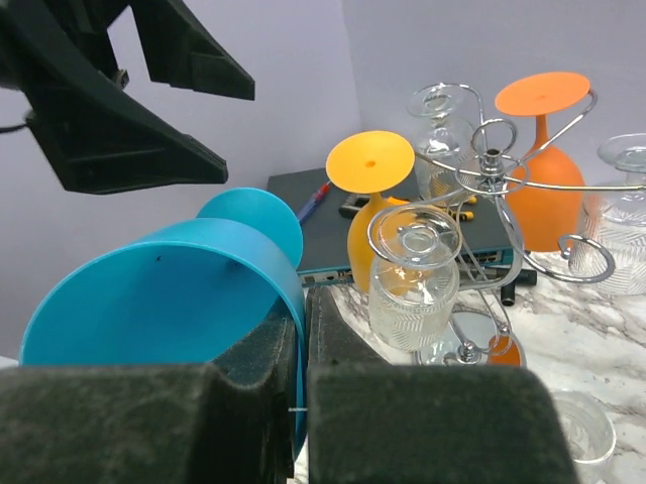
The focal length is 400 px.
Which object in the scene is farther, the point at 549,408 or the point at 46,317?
the point at 46,317

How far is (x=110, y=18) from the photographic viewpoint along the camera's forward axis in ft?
0.754

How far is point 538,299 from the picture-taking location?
588 millimetres

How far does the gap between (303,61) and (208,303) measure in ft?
2.533

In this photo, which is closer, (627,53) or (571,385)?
(571,385)

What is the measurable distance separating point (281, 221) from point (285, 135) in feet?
2.139

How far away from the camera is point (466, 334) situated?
57.3 cm

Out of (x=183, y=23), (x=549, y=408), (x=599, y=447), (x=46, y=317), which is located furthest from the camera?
(x=599, y=447)

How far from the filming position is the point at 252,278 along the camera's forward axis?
0.172 meters

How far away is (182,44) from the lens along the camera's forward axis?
0.263 m

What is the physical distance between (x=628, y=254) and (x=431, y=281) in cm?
16.3

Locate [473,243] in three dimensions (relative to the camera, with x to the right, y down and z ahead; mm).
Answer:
(236, -2, 632)

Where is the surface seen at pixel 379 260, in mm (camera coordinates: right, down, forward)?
(39, 12, 296)

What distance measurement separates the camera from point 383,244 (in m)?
0.273

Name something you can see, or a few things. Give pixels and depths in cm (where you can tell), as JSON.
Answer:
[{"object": "bowl", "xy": [162, 292], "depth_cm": 15.6}, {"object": "clear glasses", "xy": [414, 272]}, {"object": "loaded rack", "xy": [490, 171], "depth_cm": 31.6}]

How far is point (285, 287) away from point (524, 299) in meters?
0.573

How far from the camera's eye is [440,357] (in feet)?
1.773

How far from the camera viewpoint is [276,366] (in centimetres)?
8.0
